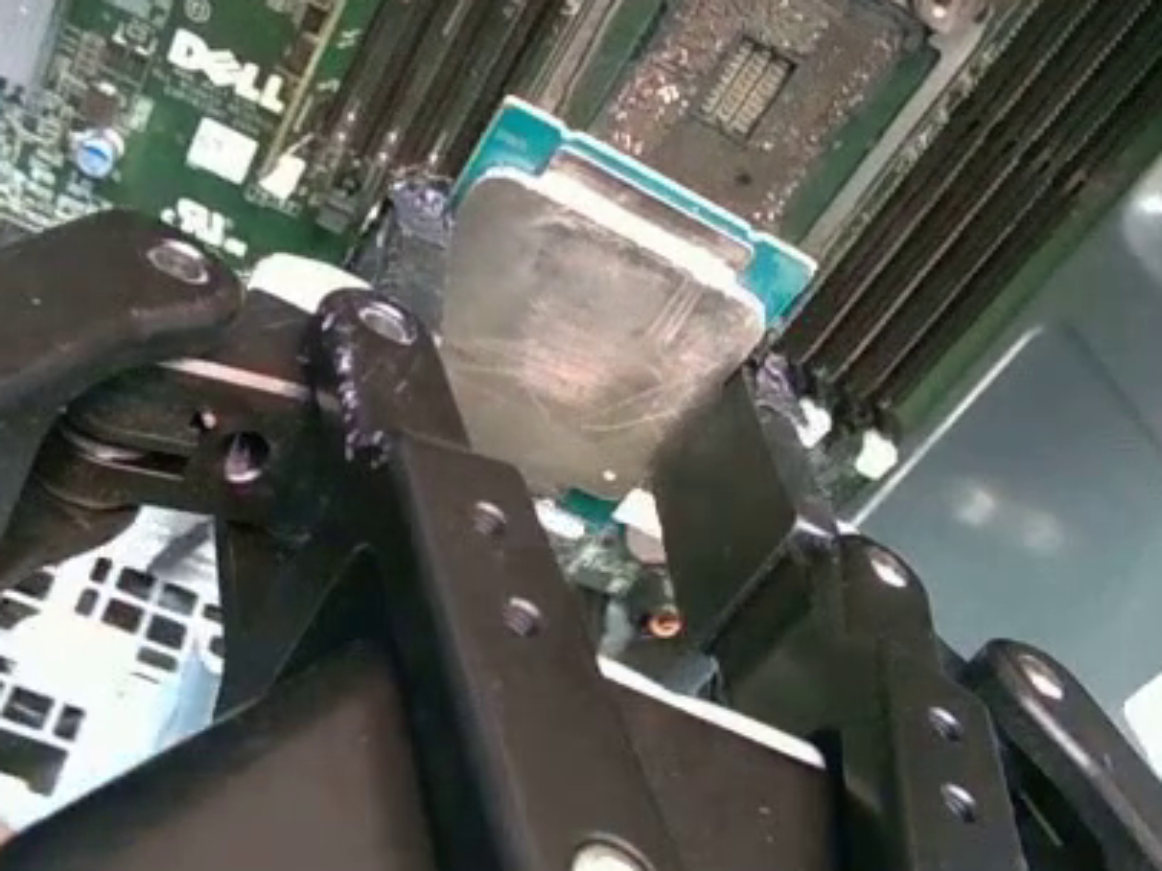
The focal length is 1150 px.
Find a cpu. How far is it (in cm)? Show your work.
Pixel: (591, 309)
Edges: (450, 247), (711, 393)
Size in the image = sqrt((711 - 450)^2 + (393 - 247)^2) = 299 px
Actual size: about 3.9 cm
Depth = focal length * actual size / size in the image = 1150 * 3.9 / 299 = 15.0 cm
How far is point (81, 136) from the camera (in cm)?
25.5
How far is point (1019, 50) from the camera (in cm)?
23.8
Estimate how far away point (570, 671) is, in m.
0.08
